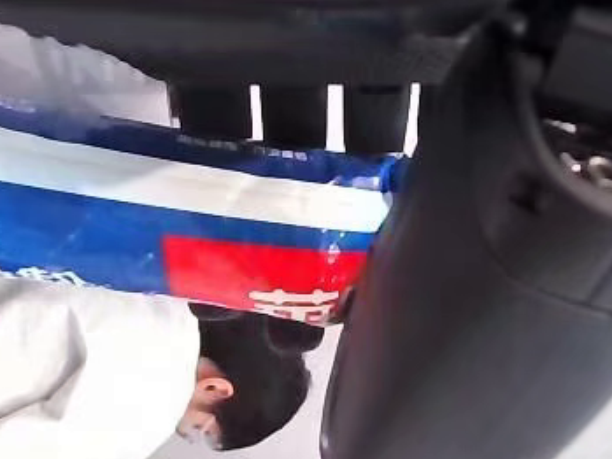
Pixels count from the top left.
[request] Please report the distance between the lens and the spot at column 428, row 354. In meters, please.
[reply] 0.060 m
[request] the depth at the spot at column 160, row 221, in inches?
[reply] 4.4 in
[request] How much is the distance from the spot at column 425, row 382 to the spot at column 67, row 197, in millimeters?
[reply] 82 mm
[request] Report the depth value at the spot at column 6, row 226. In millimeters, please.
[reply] 108 mm
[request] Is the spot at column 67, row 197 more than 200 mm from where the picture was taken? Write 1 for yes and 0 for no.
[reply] 0
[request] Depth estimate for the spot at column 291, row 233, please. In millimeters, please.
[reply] 114 mm
